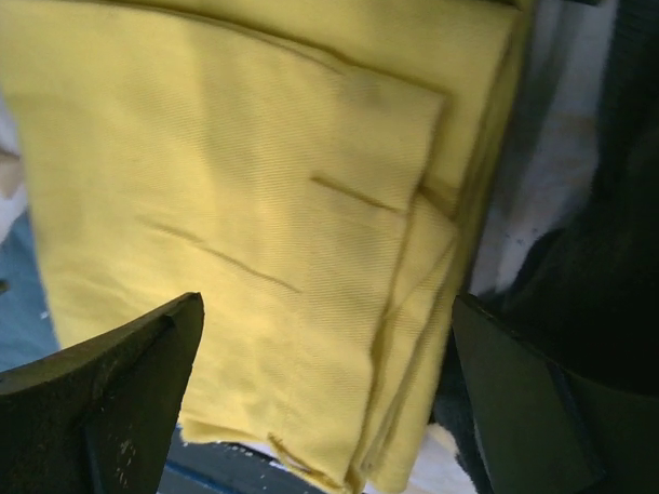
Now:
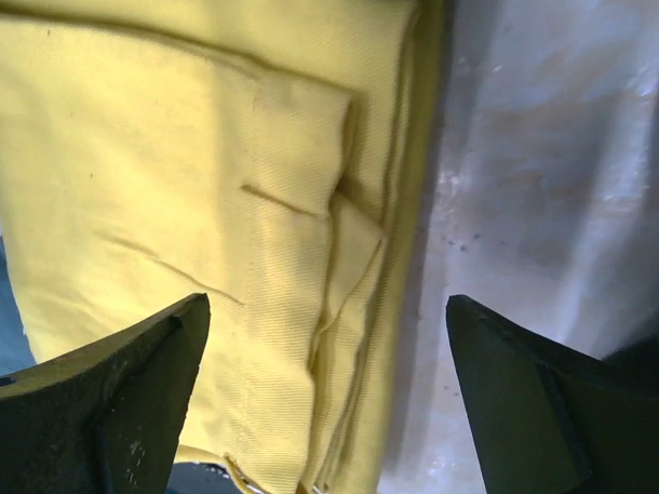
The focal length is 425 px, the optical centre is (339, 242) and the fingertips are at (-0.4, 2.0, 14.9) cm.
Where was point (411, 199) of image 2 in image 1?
[480, 196]
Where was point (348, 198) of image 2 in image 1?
[423, 193]
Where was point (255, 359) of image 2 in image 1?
[309, 344]
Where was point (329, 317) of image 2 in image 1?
[393, 306]
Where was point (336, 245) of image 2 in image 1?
[408, 239]
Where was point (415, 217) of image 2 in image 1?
[480, 213]
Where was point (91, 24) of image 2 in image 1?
[153, 7]
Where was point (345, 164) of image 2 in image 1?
[428, 162]
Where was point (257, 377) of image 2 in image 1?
[309, 362]
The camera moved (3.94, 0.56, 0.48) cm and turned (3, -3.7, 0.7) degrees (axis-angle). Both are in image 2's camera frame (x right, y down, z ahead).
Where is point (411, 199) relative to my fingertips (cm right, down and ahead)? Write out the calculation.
Same point in image 1: (480, 196)
Lens distortion: small
Corrected for the turn = (480, 196) rotated by (-3, 3.7, -0.7) degrees = (510, 216)
Parallax in x = 510 - 411 = 99 px
Pixels from centre = 510 - 339 = 171 px
Depth = (focal length * move right - pixels from centre * move ahead) / parallax = (425 * 3.94 - 171 * 0.48) / 99 = (1674.5 - 82.08) / 99 = 1592.42 / 99 = 16.1 cm
Right of the camera = (x - centre x) * depth / focal length = (411 - 339) * 16.1 / 425 = 2.7 cm
Down from the camera = (y - centre y) * depth / focal length = (199 - 242) * 16.1 / 425 = -1.6 cm
Offset = (right, down, depth) - fingertips = (2.7, -1.6, 16.1) - (-0.4, 2.0, 14.9) = (3.1, -3.6, 1.2) cm
Between the fingers? no
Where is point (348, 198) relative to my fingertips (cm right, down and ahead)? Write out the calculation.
Same point in image 1: (423, 193)
Lens distortion: small
Corrected for the turn = (423, 193) rotated by (-3, 3.7, -0.7) degrees = (451, 214)
Parallax in x = 451 - 348 = 103 px
Pixels from centre = 451 - 339 = 112 px
Depth = (focal length * move right - pixels from centre * move ahead) / parallax = (425 * 3.94 - 112 * 0.48) / 103 = (1674.5 - 53.76) / 103 = 1620.74 / 103 = 15.7 cm
Right of the camera = (x - centre x) * depth / focal length = (348 - 339) * 15.7 / 425 = 0.3 cm
Down from the camera = (y - centre y) * depth / focal length = (198 - 242) * 15.7 / 425 = -1.6 cm
Offset = (right, down, depth) - fingertips = (0.3, -1.6, 15.7) - (-0.4, 2.0, 14.9) = (0.7, -3.6, 0.8) cm
Between the fingers? no
